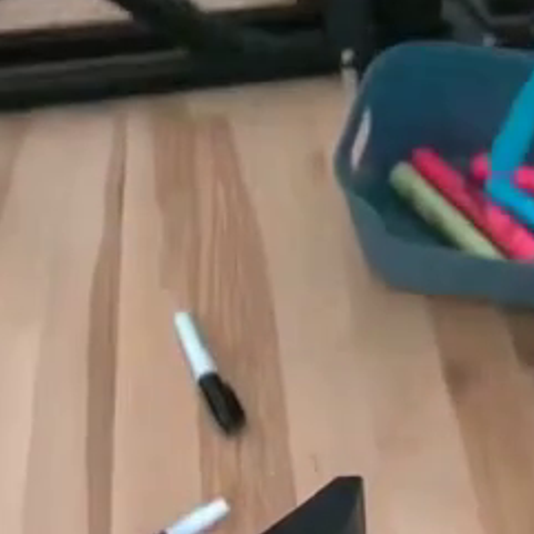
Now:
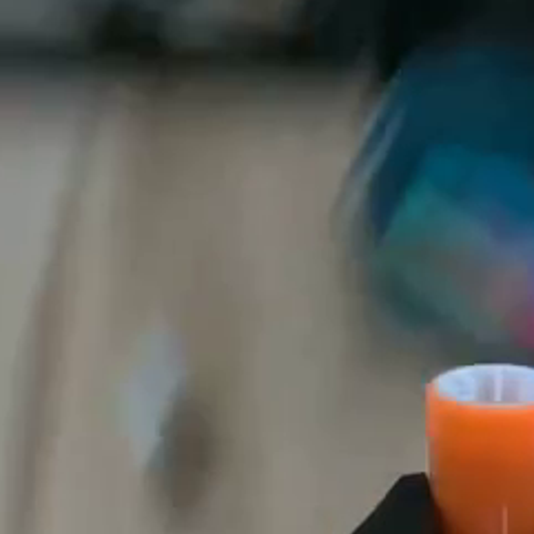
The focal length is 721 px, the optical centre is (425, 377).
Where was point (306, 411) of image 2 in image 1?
[325, 354]
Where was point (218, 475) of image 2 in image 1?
[255, 413]
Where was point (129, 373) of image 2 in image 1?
[176, 337]
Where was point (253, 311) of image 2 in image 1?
[275, 274]
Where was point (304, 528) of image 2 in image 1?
[329, 449]
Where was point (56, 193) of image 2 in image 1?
[101, 193]
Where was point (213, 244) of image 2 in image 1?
[236, 221]
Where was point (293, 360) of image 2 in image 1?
[311, 312]
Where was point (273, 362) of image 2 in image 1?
[295, 316]
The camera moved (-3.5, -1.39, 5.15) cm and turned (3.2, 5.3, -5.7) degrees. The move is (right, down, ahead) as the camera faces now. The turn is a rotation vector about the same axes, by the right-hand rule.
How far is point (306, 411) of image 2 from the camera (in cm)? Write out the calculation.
Match in image 1: (325, 354)
Lens distortion: small
Corrected for the turn = (325, 354) rotated by (-3.2, -5.3, 5.7) degrees = (257, 381)
Disparity in x = 257 - 306 = -49 px
Pixels from centre = 257 - 425 = -168 px
Depth = (focal length * move right - pixels from centre * move ahead) / disparity = (721 * (-3.5) - (-168) * 5.15) / (-49) = (-2523.5 - (-865.2)) / (-49) = -1658.3 / (-49) = 33.8 cm
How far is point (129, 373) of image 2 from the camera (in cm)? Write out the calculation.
Match in image 1: (176, 337)
Lens distortion: small
Corrected for the turn = (176, 337) rotated by (-3.2, -5.3, 5.7) degrees = (103, 348)
Disparity in x = 103 - 129 = -26 px
Pixels from centre = 103 - 425 = -322 px
Depth = (focal length * move right - pixels from centre * move ahead) / disparity = (721 * (-3.5) - (-322) * 5.15) / (-26) = (-2523.5 - (-1658.3)) / (-26) = -865.2 / (-26) = 33.3 cm
